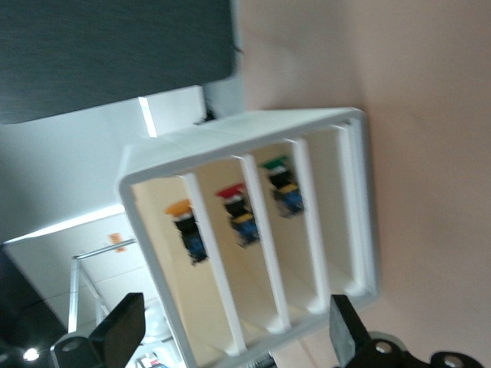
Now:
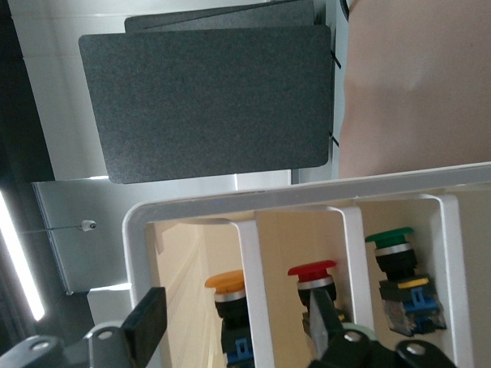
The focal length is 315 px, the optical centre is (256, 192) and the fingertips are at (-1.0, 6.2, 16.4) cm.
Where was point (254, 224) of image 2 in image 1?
[192, 174]
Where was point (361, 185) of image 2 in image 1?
[249, 141]
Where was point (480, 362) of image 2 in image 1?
[324, 225]
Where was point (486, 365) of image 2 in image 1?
[328, 226]
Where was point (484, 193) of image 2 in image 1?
[322, 132]
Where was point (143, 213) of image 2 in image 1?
[125, 180]
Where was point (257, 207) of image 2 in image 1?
[192, 164]
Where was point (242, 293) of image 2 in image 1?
[190, 214]
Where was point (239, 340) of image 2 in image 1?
[193, 239]
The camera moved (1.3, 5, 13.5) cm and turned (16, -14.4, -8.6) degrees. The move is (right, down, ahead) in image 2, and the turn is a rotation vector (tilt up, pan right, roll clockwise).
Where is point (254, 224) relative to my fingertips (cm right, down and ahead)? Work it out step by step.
In image 1: (192, 174)
Lens distortion: small
Without the rotation = (192, 174) rotated by (-16, 14.4, 8.6) degrees = (268, 259)
Shift in y = 259 - 224 = 35 px
Pixels from centre = 259 - 192 = 67 px
Depth = (focal length * move down - pixels from centre * move ahead) / shift = (315 * 5 - 67 * 13.5) / 35 = (1575 - 904.5) / 35 = 670.5 / 35 = 19.2 cm
Right of the camera = (x - centre x) * depth / focal length = (254 - 256) * 19.2 / 315 = -0.1 cm
Down from the camera = (y - centre y) * depth / focal length = (224 - 192) * 19.2 / 315 = 2.0 cm
Offset = (right, down, depth) - fingertips = (-0.1, 2.0, 19.2) - (-1.0, 6.2, 16.4) = (0.9, -4.2, 2.8) cm
If I closed now, would that point be between the fingertips? no
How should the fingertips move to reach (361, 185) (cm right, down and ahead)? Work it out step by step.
In image 1: (249, 141)
Lens distortion: small
Without the rotation = (249, 141) rotated by (-16, 14.4, 8.6) degrees = (331, 235)
Shift in y = 235 - 185 = 50 px
Pixels from centre = 235 - 192 = 43 px
Depth = (focal length * move down - pixels from centre * move ahead) / shift = (315 * 5 - 43 * 13.5) / 50 = (1575 - 580.5) / 50 = 994.5 / 50 = 19.9 cm
Right of the camera = (x - centre x) * depth / focal length = (361 - 256) * 19.9 / 315 = 6.6 cm
Down from the camera = (y - centre y) * depth / focal length = (185 - 192) * 19.9 / 315 = -0.4 cm
Offset = (right, down, depth) - fingertips = (6.6, -0.4, 19.9) - (-1.0, 6.2, 16.4) = (7.6, -6.6, 3.5) cm
If I closed now, would that point be between the fingertips? no
